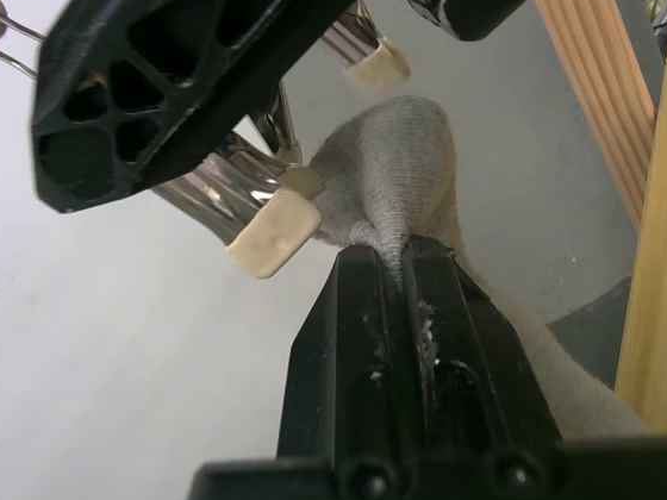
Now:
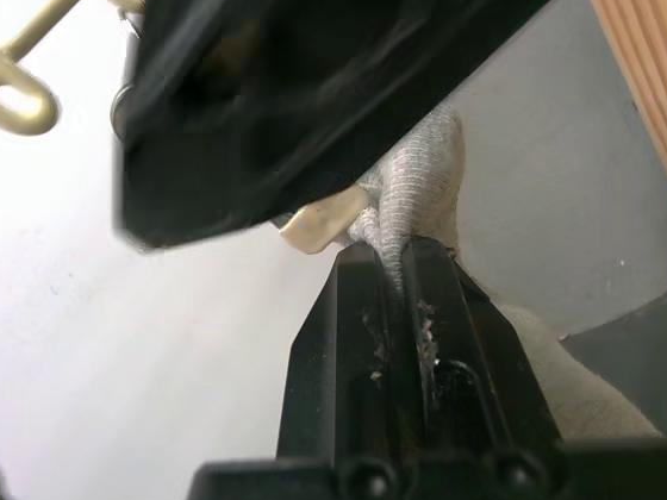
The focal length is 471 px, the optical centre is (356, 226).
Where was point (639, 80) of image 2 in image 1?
[580, 78]
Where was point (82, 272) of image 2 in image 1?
[23, 270]
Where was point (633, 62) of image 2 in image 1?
[574, 60]
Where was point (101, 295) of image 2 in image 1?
[44, 295]
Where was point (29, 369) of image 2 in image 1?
out of view
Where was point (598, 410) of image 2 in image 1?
on the gripper
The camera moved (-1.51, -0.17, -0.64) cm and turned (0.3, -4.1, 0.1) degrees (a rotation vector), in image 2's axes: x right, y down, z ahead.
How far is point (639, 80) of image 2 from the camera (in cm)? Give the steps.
Same point in image 1: (580, 78)
Lens distortion: small
Without the rotation = (580, 78) rotated by (-0.3, 4.1, -0.1) degrees = (622, 75)
Parallax in x = 622 - 639 = -17 px
Pixels from centre = 622 - 356 = 266 px
Depth = (focal length × move right - pixels from centre × move ahead) / parallax = (471 × (-1.51) - 266 × (-0.64)) / (-17) = (-711.21 - (-170.24)) / (-17) = -540.97 / (-17) = 31.8 cm
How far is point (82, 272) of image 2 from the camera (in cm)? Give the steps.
Same point in image 1: (23, 270)
Lens distortion: too large to triangulate
Estimated depth ≈ 71.1 cm
